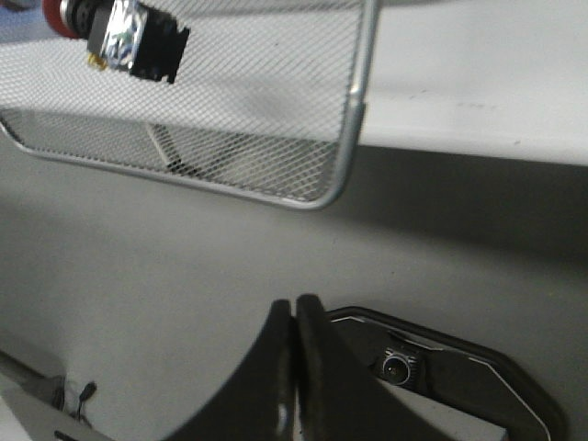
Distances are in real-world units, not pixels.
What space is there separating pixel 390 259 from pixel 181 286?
2.070 ft

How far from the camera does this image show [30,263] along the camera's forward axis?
166.8 centimetres

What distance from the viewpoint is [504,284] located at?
889 millimetres

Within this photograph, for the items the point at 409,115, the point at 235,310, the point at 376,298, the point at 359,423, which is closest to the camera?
the point at 359,423

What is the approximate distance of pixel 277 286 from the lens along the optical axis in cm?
116.0

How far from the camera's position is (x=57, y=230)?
63.30 inches

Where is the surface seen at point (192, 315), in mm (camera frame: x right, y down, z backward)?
(-280, 300, -1289)

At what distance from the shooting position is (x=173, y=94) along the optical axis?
0.372m

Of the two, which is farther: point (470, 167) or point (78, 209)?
point (78, 209)

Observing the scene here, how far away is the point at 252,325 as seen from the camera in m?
1.189

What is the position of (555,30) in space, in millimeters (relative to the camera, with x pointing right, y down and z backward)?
(140, -95, -242)

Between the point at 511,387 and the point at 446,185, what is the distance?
1.320 ft

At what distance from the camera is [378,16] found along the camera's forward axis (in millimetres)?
153

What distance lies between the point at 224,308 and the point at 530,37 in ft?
3.606

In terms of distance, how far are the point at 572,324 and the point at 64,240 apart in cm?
150.4

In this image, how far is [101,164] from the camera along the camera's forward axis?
0.274 meters

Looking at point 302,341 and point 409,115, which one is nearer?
point 302,341

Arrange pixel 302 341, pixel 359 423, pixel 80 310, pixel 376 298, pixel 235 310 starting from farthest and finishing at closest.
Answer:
pixel 80 310 → pixel 235 310 → pixel 376 298 → pixel 302 341 → pixel 359 423

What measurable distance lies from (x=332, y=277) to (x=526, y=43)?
2.875 feet

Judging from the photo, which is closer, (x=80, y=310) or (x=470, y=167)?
(x=470, y=167)

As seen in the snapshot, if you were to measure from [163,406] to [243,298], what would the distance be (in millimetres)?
430

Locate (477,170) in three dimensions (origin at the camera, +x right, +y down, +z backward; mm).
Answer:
(381, -81, -931)

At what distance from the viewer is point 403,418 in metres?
0.064
